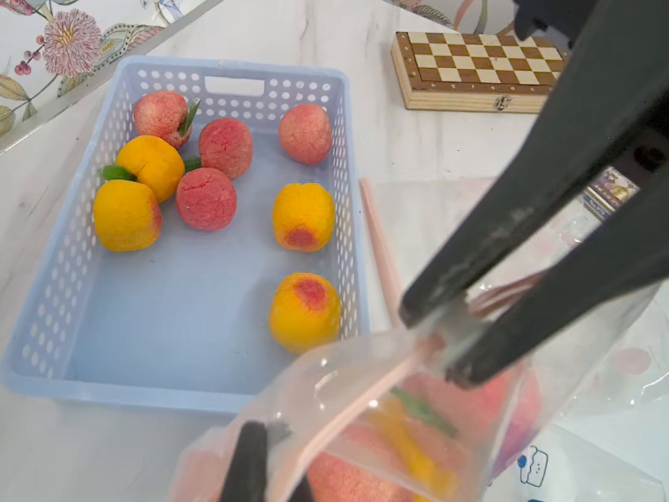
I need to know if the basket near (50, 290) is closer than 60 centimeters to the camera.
Yep
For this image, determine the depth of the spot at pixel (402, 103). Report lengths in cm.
59.9 centimeters
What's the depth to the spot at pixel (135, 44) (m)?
0.611 meters
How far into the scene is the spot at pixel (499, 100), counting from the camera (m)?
0.601 meters
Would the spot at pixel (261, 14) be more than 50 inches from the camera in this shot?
Nope
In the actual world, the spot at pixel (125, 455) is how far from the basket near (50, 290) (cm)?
13.2 centimeters
